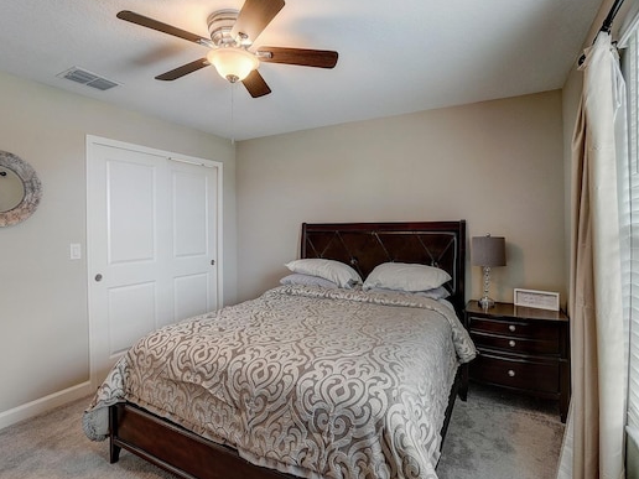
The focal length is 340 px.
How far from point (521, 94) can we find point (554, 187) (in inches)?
32.9

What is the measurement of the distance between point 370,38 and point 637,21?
122 centimetres

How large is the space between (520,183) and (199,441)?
10.0 feet

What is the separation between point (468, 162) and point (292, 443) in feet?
9.14

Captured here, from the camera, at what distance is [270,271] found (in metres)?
4.25

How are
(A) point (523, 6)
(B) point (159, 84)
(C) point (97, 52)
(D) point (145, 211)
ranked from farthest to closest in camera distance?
(D) point (145, 211)
(B) point (159, 84)
(C) point (97, 52)
(A) point (523, 6)

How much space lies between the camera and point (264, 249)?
14.1ft

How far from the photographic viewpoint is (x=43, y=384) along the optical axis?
260 cm

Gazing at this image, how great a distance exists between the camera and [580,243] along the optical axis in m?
1.63

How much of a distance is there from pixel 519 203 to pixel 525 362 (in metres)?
1.30

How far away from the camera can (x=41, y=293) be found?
2.60 metres

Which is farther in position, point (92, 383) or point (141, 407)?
point (92, 383)

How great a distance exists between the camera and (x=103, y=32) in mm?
1942

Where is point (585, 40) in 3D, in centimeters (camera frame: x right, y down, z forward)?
(159, -120, 213)

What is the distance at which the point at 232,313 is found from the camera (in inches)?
93.0

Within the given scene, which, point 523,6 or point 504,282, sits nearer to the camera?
point 523,6

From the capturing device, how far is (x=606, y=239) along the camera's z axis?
4.75 feet

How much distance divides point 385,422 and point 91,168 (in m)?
3.04

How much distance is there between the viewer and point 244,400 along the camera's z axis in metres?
1.54

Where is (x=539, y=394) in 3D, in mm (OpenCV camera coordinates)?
(1576, 1113, 2560)

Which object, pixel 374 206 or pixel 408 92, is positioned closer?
pixel 408 92

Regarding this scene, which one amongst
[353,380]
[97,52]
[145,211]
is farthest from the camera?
[145,211]

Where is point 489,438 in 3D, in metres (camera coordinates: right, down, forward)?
(1.09, 1.28, 2.28)
